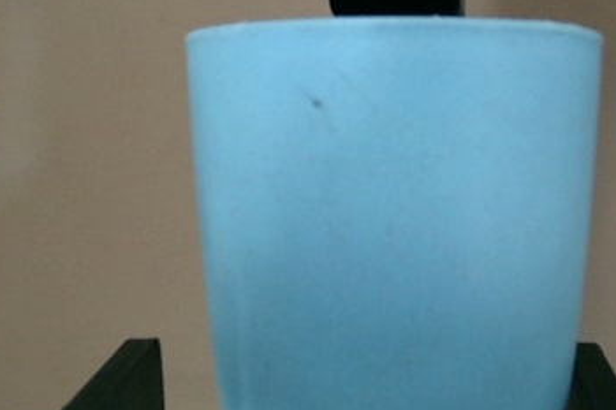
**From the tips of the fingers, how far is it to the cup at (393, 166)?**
About 0.081 metres straight-line.

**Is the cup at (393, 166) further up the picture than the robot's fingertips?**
Yes.

